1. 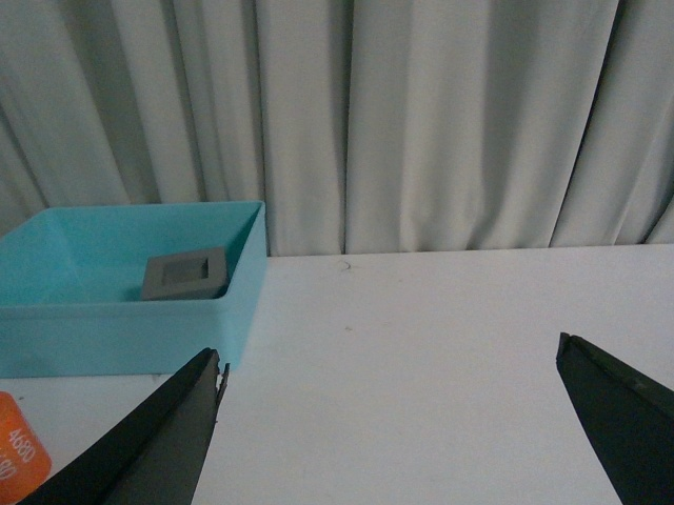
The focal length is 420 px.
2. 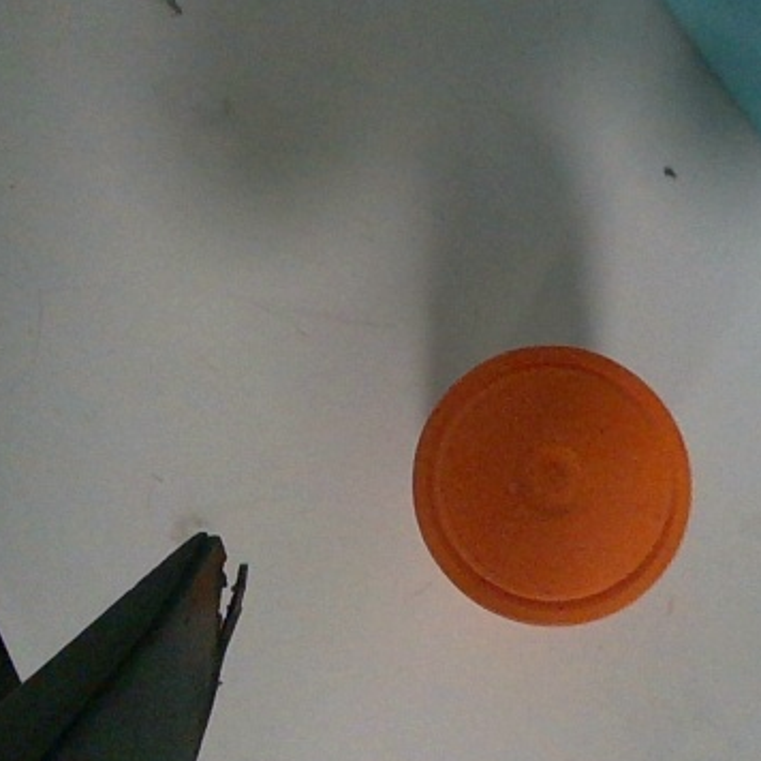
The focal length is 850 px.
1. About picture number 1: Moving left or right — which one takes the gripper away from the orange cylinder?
Right
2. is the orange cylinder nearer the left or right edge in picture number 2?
Right
